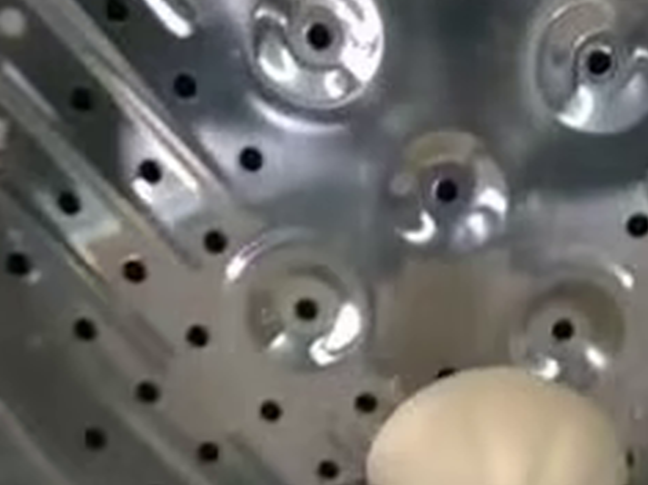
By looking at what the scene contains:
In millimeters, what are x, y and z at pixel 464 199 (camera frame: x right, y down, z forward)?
(38, -11, 242)

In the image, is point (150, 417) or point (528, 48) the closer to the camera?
point (528, 48)

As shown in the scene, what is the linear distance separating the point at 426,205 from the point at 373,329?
0.126ft

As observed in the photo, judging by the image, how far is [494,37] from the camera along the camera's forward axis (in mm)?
232

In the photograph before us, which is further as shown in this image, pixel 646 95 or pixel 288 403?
pixel 288 403

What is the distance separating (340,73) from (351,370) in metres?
0.083

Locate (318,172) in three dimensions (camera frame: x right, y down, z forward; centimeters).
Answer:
(-0.1, -1.9, 24.6)

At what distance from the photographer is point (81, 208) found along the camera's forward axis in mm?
257

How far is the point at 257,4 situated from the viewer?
9.33 inches

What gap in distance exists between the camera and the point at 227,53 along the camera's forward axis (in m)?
0.241

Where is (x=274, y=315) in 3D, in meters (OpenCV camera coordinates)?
(-0.013, 0.021, 0.257)

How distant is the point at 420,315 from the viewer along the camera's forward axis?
0.824ft

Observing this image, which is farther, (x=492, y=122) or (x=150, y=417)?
(x=150, y=417)

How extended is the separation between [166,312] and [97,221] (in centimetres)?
3.1

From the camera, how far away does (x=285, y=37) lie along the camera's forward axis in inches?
9.37

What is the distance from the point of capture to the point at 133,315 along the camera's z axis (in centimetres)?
26.2

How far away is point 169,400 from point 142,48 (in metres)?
0.098

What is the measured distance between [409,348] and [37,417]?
0.353ft

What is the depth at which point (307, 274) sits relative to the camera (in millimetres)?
253

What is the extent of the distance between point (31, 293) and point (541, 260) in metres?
0.142

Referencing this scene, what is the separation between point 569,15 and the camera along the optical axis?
22.8cm
